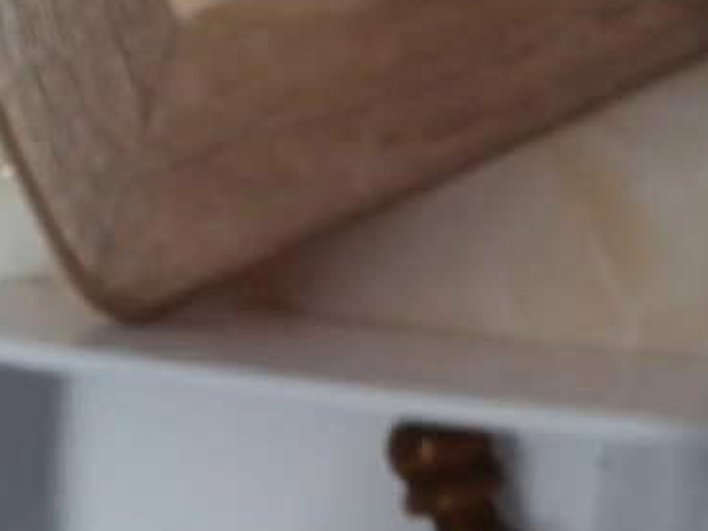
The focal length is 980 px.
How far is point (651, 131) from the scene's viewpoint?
0.354 ft

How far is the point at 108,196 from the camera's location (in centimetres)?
8.4

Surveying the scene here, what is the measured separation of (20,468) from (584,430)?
0.224 feet

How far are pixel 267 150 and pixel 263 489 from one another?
4.5cm

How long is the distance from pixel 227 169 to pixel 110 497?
0.048m

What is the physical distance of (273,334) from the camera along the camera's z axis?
96 mm

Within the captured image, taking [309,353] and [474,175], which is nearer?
[309,353]

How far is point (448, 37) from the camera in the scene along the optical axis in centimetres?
8.2

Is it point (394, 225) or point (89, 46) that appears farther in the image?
point (394, 225)

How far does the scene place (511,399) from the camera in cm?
7.6

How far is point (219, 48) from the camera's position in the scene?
0.083m

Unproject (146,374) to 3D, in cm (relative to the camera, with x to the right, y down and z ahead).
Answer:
(-1.6, 0.8, 7.4)

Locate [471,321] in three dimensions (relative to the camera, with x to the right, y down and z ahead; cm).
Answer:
(1.3, 0.6, 11.0)

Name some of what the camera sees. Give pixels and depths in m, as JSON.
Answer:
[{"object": "white tray", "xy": [133, 528], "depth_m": 0.111}, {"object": "board", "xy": [378, 27], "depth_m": 0.082}]

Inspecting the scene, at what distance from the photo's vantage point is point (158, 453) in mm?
110

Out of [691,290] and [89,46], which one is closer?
[89,46]

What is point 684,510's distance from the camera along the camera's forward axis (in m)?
0.105
